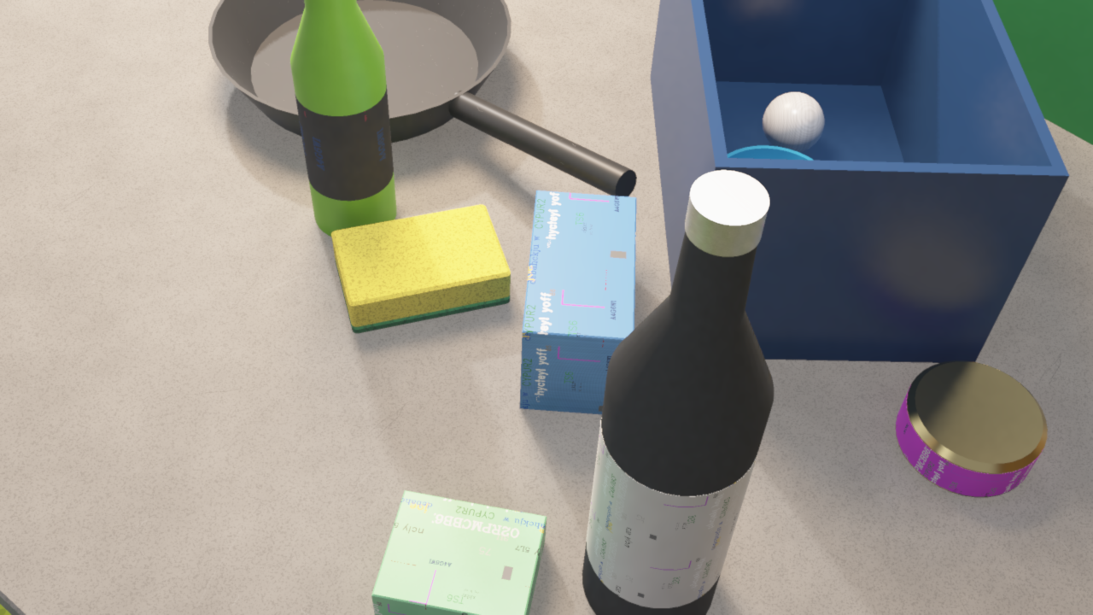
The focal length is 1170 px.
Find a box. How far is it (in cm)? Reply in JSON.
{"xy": [576, 298], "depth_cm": 70.5}
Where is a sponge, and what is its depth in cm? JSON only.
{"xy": [420, 268], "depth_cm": 78.0}
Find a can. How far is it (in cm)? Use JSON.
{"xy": [970, 429], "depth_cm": 70.4}
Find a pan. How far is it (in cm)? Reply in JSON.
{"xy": [416, 71], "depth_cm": 96.1}
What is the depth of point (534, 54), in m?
0.989
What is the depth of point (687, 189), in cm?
75.1
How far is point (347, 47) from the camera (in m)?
0.723
